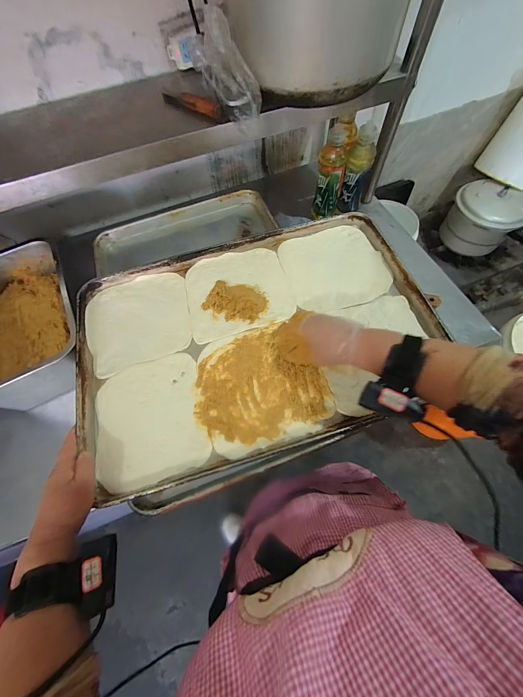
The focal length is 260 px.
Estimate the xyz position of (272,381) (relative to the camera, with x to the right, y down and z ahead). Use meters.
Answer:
(0.018, 0.054, 0.432)

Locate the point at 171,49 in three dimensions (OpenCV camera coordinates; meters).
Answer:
(-0.200, -0.662, 0.581)

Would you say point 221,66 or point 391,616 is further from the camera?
point 221,66

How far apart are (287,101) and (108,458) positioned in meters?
0.69

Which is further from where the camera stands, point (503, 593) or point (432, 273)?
point (432, 273)

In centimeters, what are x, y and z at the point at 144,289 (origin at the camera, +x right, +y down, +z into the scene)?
(-23.1, -11.6, 51.9)

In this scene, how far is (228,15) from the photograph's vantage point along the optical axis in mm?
457

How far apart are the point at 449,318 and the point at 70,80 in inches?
41.42

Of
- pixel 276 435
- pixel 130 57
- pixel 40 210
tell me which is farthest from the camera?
pixel 40 210

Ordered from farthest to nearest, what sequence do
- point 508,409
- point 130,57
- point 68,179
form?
point 130,57, point 68,179, point 508,409

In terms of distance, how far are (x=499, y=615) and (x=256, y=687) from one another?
0.543 ft

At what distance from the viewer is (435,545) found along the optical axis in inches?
8.47

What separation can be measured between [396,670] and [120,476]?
364 mm

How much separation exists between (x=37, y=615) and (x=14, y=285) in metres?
0.70

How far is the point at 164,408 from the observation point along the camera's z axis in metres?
0.43

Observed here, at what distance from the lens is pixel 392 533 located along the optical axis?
23.7 centimetres

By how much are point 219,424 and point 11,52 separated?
0.87 metres

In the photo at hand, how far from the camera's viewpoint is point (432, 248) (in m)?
1.28

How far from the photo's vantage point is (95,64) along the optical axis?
1.917 feet

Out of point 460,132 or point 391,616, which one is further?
point 460,132

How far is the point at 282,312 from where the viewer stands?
1.586 ft

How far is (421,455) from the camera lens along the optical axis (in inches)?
47.11

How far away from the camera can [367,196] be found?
0.79 metres
